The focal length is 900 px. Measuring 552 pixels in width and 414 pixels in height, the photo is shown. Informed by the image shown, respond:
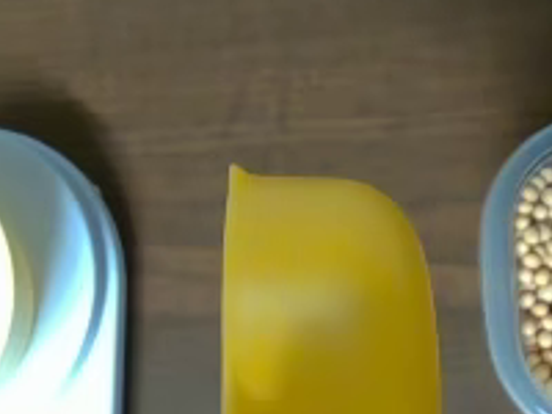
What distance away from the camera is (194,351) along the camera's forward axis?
0.40 meters

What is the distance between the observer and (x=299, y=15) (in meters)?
0.42

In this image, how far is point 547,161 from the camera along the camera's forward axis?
324mm

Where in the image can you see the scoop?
(329, 338)

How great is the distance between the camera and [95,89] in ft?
1.42

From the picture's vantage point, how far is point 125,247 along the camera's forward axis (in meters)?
0.41

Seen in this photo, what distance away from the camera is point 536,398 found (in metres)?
0.30

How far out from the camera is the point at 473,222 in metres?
0.39

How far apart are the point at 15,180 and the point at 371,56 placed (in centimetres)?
17.0

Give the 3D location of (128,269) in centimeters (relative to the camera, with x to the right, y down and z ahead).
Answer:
(-6.9, 2.9, 41.0)

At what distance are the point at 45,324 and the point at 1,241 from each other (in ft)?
0.18

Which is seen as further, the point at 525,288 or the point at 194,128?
the point at 194,128

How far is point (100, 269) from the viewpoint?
1.259 ft

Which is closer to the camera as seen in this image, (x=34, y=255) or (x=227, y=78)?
(x=34, y=255)

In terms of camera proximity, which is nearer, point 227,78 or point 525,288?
point 525,288

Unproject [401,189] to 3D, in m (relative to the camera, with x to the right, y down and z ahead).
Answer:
(0.054, -0.008, 0.398)

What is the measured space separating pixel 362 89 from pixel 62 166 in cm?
14.0

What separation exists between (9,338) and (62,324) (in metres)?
0.04
